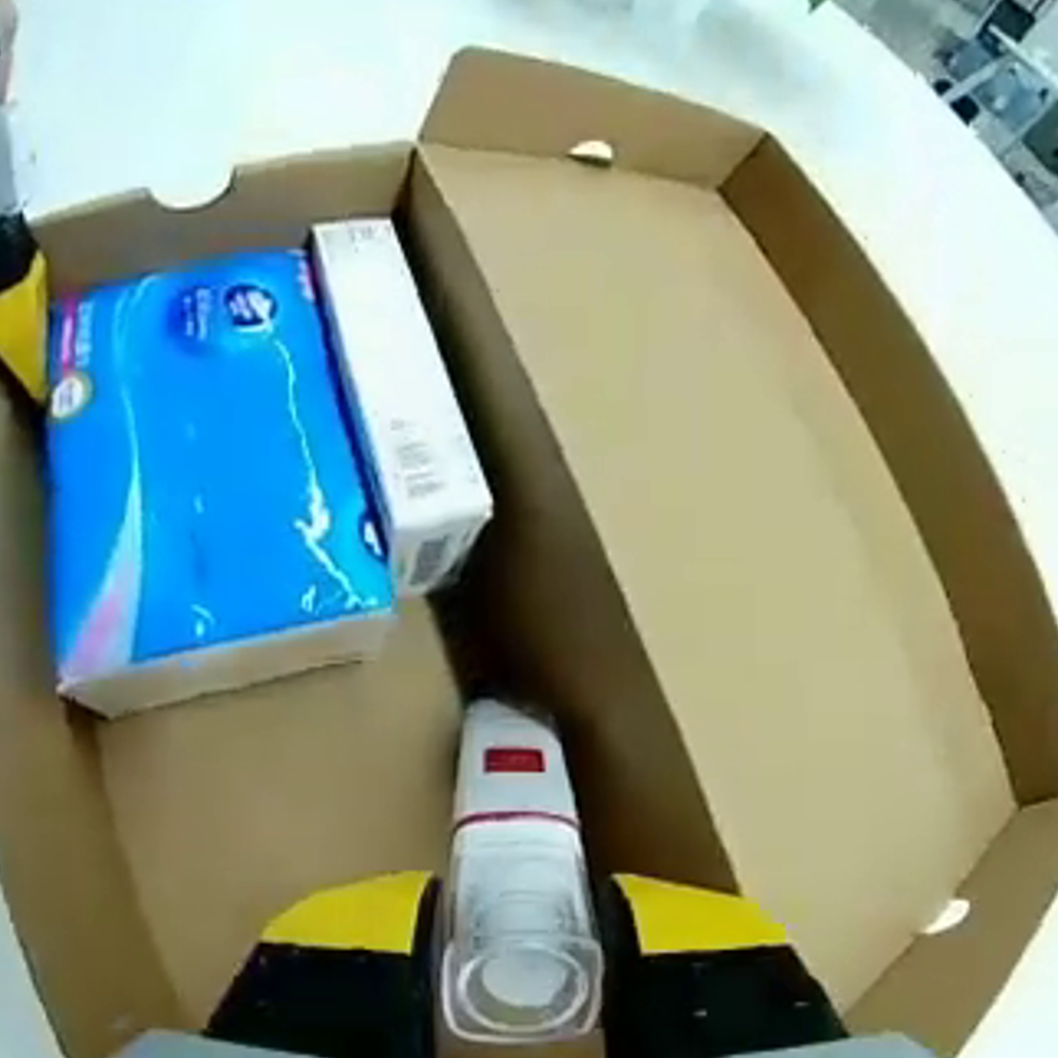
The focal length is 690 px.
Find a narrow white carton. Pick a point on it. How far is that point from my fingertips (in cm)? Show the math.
Where the fingertips would meet: pixel (553, 849), depth ≈ 12.8 cm
Narrow white carton: pixel (402, 399), depth ≈ 19.2 cm
Forward = object depth − fingertip depth = 19.2 − 12.8 = 6.4 cm
Right of the fingertips ≈ -3.8 cm
Down from the fingertips ≈ -10.3 cm
Distance = √(forward² + right² + down²) = √(6.4² + (-3.8)² + (-10.3)²) = 12.7 cm
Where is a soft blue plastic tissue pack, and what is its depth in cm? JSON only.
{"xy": [205, 474], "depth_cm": 17.9}
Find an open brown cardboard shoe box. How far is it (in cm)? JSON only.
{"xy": [888, 507], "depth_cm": 22.3}
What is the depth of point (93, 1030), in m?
0.11
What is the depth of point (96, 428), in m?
0.18
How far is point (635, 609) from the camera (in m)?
0.16
